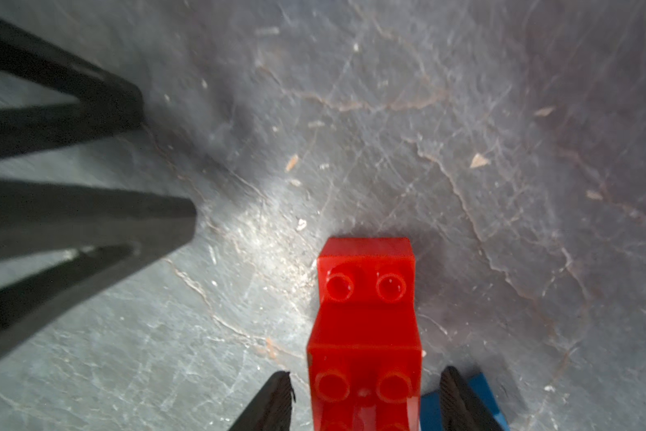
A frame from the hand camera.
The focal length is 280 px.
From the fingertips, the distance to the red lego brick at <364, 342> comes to 2.3 cm.
